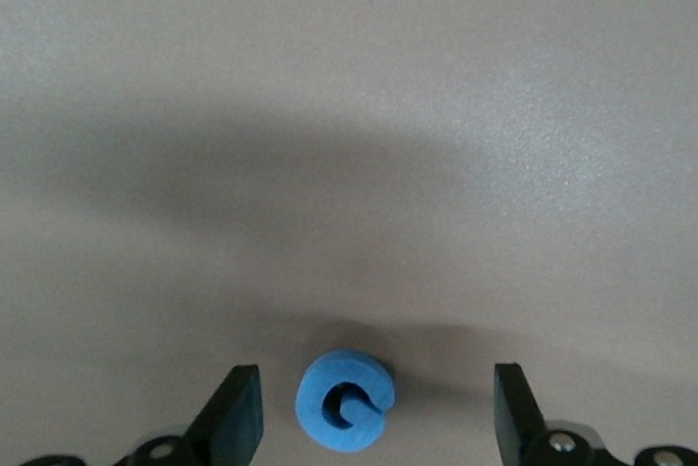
Operator: Quick check: the blue letter @ [343, 402] wider than 70 millimetres?
Robot: nope
Operator: How far away from the viewer does the blue letter @ [343, 402] sit in mm? Roughly is fine.
Robot: 177 millimetres
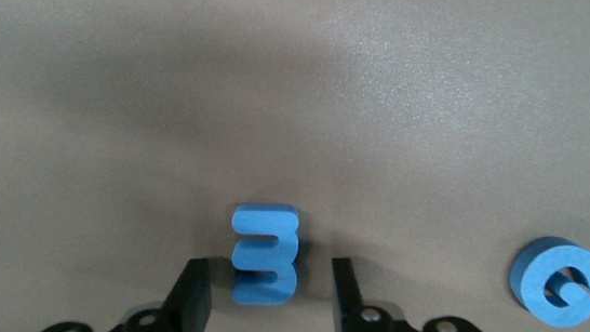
Operator: How far away from the viewer does the blue letter @ [266, 254] sit in mm? Roughly is fine.
Robot: 152 millimetres
